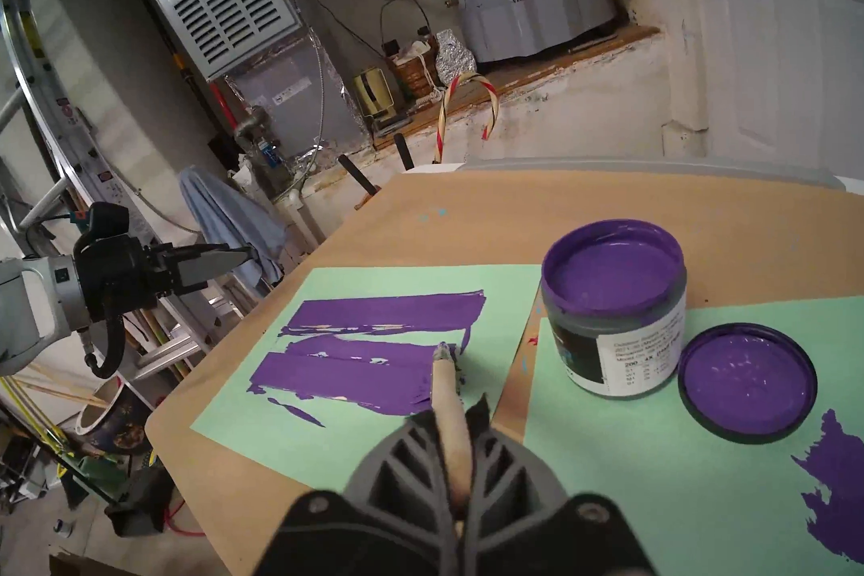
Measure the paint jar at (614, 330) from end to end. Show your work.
True span ~ 9.8 cm
Edge pixels: (614, 219), (614, 397)
Span in pixels = 397 - 219 = 178 px
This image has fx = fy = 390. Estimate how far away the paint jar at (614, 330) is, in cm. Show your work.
Distance = focal length * true span / span in pixels = 390 * 9.8 / 178 = 21.5 cm
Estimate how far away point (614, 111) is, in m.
1.397
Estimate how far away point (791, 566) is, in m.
0.133
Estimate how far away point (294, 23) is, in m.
1.056
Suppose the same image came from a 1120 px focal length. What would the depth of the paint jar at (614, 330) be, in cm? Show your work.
Distance = focal length * true span / span in pixels = 1120 * 9.8 / 178 = 61.7 cm
